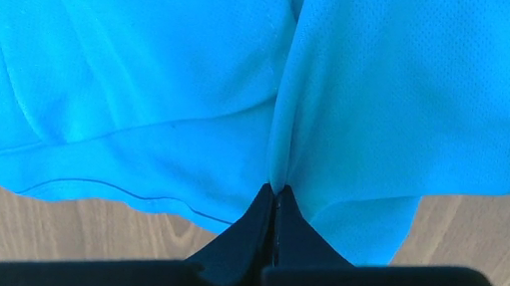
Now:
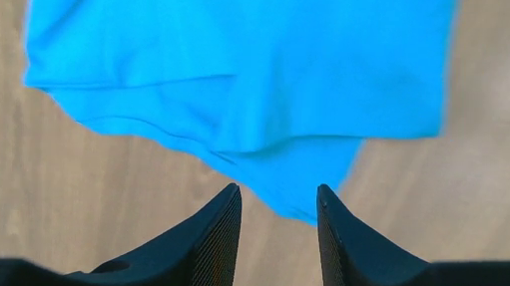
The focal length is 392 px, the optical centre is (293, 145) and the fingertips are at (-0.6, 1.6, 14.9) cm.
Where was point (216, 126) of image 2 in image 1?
[203, 180]
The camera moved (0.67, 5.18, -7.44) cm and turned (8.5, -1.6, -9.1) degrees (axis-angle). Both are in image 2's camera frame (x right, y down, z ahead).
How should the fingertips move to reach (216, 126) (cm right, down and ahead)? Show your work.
Match in image 1: (203, 180)
Lens distortion: small
Without the rotation = (203, 180) rotated by (-8.5, 1.6, 9.1) degrees = (203, 225)
Parallax in y = 225 - 126 = 99 px
Pixels from centre = 225 - 145 = 80 px
Depth = (focal length * move down - pixels from centre * move ahead) / parallax = (392 * 5.18 - 80 * (-7.44)) / 99 = (2030.56 - (-595.2)) / 99 = 2625.76 / 99 = 26.5 cm
Right of the camera = (x - centre x) * depth / focal length = (216 - 293) * 26.5 / 392 = -5.2 cm
Down from the camera = (y - centre y) * depth / focal length = (126 - 145) * 26.5 / 392 = -1.3 cm
From the fingertips = (right, down, depth) - fingertips = (-5.2, -1.3, 26.5) - (-0.6, 1.6, 14.9) = (-4.6, -2.9, 11.6) cm
Between the fingers? no
